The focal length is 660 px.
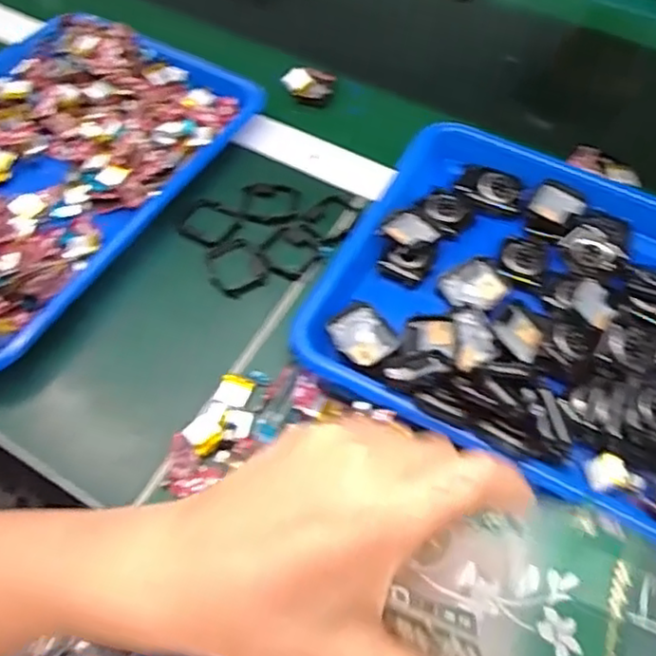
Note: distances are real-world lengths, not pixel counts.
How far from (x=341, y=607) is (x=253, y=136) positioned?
412 millimetres

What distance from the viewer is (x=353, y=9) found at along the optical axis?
5.310 ft

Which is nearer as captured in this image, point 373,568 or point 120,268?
point 373,568

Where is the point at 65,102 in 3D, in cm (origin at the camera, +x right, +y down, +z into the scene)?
(-22.9, -19.9, 55.3)

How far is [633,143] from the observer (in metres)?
1.15

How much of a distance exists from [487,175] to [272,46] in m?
1.46

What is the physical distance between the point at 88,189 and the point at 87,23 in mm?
196

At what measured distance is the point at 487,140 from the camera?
509mm

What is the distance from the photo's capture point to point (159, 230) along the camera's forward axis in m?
0.51

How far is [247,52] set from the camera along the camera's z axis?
69.80 inches

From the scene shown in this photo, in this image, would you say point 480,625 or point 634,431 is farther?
point 634,431

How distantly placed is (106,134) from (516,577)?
47.5 cm

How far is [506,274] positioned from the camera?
460 millimetres

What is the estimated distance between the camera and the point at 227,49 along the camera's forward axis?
5.771ft

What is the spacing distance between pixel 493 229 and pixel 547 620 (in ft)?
1.09

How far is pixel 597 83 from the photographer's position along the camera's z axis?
114.7 centimetres

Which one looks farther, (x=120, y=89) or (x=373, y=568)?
(x=120, y=89)

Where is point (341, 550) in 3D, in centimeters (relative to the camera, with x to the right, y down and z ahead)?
(0.4, 7.2, 23.1)

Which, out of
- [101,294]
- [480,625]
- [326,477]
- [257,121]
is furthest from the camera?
[257,121]

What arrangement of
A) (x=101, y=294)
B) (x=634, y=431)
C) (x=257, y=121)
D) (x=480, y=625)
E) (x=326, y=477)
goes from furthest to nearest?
(x=257, y=121) → (x=101, y=294) → (x=634, y=431) → (x=326, y=477) → (x=480, y=625)

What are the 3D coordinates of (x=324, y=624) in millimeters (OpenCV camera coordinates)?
(-1, 97, 238)

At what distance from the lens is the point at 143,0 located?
158.2cm

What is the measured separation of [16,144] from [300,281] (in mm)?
286
